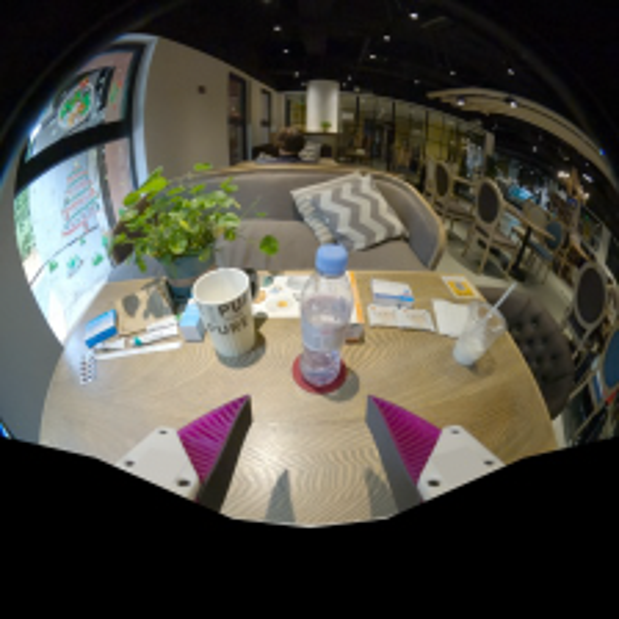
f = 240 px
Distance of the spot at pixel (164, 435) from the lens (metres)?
approx. 0.083 metres

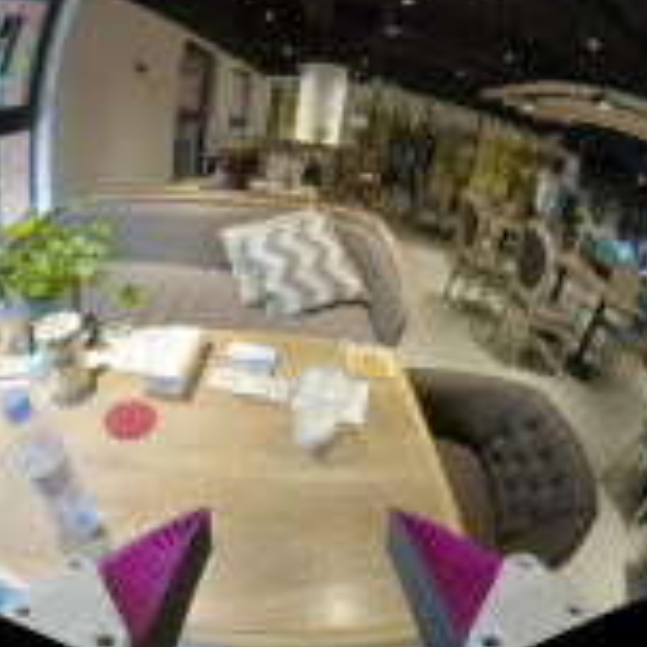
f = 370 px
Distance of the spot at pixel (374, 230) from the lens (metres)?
approx. 1.557 metres

